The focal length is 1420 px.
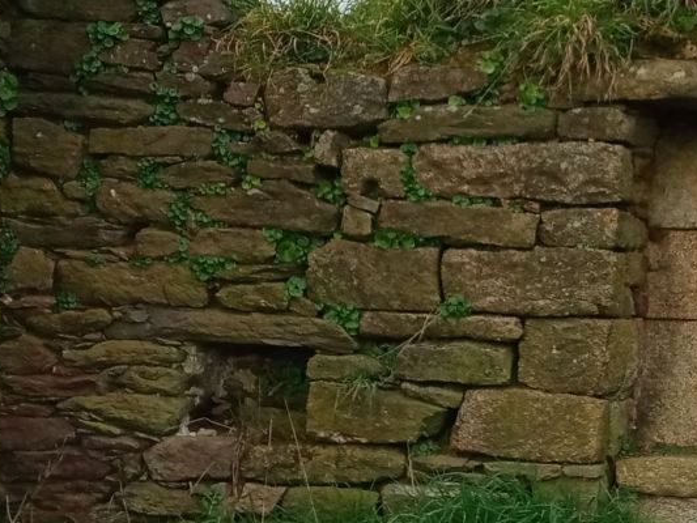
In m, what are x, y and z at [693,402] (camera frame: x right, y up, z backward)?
(1.20, -0.50, -4.86)

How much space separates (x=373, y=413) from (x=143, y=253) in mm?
983

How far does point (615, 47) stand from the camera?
14.8ft

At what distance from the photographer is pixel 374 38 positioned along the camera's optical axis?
495 centimetres

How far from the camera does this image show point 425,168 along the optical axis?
15.5 ft

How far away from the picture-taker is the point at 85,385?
5.20 meters

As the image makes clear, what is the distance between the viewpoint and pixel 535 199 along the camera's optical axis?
461 cm

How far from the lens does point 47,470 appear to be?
17.1 ft

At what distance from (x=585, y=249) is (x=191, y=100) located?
4.83 feet

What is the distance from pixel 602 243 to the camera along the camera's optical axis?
4518 millimetres

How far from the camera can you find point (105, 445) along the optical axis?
5165 mm

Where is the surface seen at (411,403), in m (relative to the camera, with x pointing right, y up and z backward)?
(0.21, -0.47, -4.73)

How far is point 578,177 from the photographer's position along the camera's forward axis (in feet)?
14.9

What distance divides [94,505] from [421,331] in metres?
1.33

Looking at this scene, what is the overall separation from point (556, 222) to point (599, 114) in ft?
1.25

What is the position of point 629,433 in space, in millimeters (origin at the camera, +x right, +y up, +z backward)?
(949, -589, -4767)

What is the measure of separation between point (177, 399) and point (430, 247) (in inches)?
41.4

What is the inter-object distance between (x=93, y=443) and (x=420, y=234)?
54.2 inches
